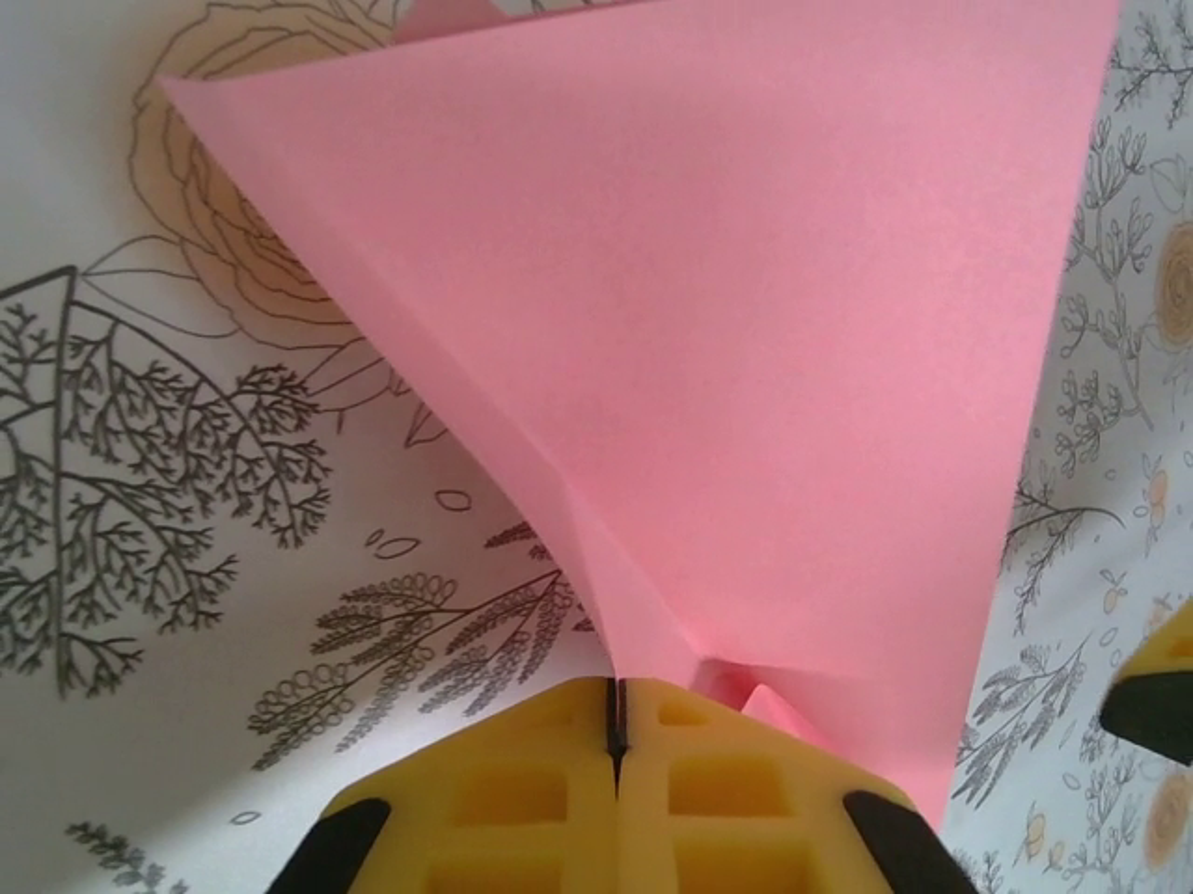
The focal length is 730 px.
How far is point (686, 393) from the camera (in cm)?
9.5
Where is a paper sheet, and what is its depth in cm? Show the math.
Pixel: (746, 334)
Edges: (295, 255), (1029, 413)
Apparent span = sqrt((1029 - 295)**2 + (413 - 255)**2) = 751 px
Actual span ~ 9.4 cm
Distance = focal length * actual span / apparent span = 730 * 9.4 / 751 = 9.1 cm
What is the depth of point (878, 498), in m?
0.103
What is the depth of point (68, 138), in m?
0.076
